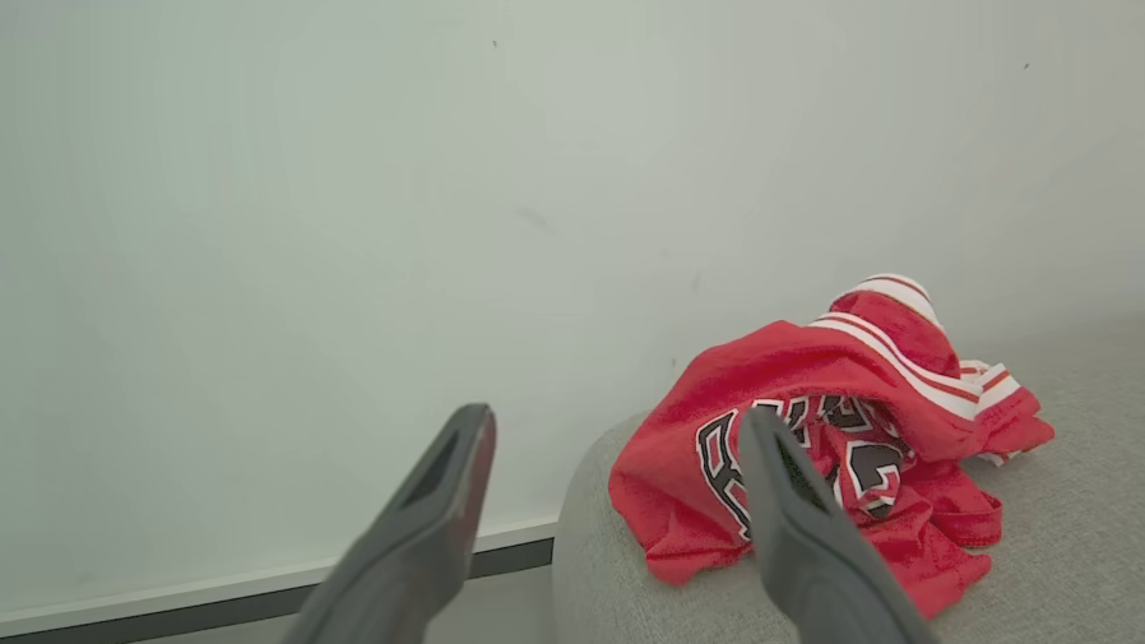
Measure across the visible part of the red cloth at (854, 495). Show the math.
Real span ≈ 14.8 cm
Edge pixels: (706, 352), (960, 597)
Apparent span = √((960 - 706)² + (597 - 352)²) = 353 px
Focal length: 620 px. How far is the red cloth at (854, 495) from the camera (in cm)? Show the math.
Depth = focal length · real span / apparent span = 620 · 14.8 / 353 = 26.0 cm
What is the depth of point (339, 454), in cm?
67.5
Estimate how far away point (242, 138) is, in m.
0.529
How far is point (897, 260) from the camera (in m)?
0.711
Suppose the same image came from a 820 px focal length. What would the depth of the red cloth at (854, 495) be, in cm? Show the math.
Depth = focal length · real span / apparent span = 820 · 14.8 / 353 = 34.4 cm
